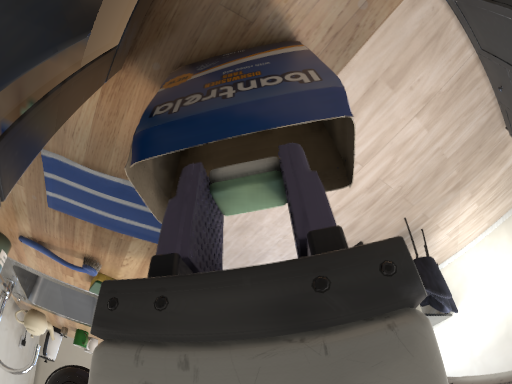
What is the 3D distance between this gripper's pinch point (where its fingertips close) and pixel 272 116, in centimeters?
4.0

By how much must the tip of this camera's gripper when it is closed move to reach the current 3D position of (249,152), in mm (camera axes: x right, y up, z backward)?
(-2, 31, -104)

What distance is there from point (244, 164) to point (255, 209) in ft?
0.08

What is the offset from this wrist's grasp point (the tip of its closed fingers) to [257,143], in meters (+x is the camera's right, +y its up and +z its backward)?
(0.005, 0.041, -0.112)

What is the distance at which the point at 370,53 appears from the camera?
3.518 ft

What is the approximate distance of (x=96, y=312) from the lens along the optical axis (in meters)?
0.06

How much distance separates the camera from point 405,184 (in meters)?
1.73

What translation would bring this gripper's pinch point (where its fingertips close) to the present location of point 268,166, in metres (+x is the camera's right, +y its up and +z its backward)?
(0.010, 0.007, 0.010)

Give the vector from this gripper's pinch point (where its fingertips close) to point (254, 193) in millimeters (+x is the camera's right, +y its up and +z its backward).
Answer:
(3, -6, 7)

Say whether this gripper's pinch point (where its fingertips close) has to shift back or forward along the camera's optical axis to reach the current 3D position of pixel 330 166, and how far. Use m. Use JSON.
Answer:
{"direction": "forward", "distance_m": 0.068}

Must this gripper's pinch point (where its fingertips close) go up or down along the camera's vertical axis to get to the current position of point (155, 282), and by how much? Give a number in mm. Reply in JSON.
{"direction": "down", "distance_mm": 31}

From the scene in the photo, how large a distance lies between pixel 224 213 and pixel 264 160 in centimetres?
3.6

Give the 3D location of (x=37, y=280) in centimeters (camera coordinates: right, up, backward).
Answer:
(-104.7, -42.4, -88.5)

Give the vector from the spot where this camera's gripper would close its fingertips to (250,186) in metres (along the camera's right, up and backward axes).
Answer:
(0.002, -0.002, 0.012)

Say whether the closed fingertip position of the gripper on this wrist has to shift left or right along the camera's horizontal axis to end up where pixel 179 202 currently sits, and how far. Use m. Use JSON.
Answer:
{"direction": "left", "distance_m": 0.027}

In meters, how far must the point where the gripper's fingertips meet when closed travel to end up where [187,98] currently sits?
0.09

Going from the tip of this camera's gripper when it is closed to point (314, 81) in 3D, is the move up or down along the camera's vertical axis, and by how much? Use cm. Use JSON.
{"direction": "up", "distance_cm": 6.8}

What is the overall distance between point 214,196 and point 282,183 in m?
0.03

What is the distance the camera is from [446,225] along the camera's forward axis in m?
2.20

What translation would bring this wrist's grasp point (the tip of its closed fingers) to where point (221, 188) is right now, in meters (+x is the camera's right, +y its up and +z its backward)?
(-0.012, -0.003, 0.011)
